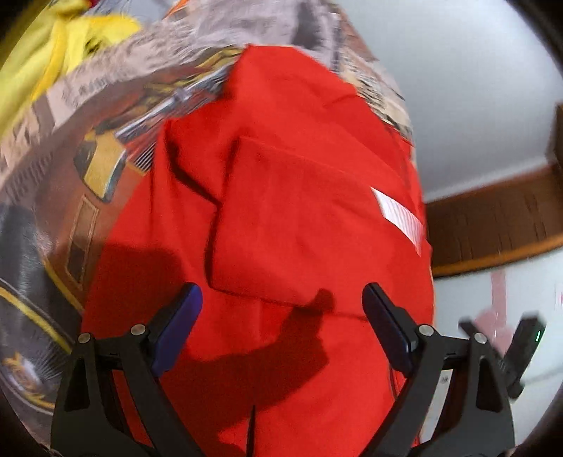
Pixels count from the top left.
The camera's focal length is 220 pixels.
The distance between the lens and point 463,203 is 1527 mm.
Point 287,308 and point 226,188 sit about 90 mm from each other.
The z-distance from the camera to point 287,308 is 141 mm.
